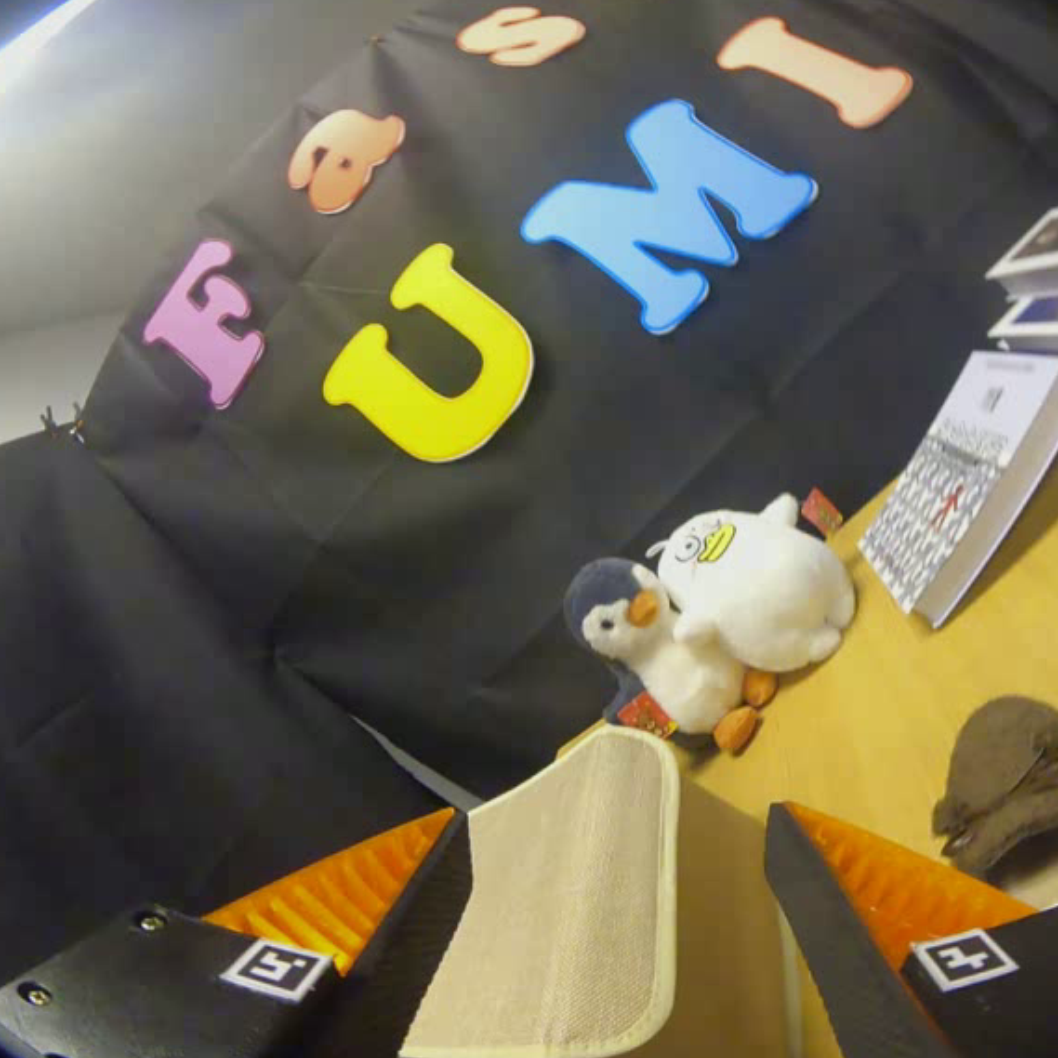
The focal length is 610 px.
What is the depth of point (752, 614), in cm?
53.5
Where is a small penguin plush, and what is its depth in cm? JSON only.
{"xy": [761, 588], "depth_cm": 53.3}
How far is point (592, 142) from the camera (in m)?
0.678
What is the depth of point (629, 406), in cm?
83.6
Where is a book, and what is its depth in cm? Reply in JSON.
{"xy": [1010, 408], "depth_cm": 40.1}
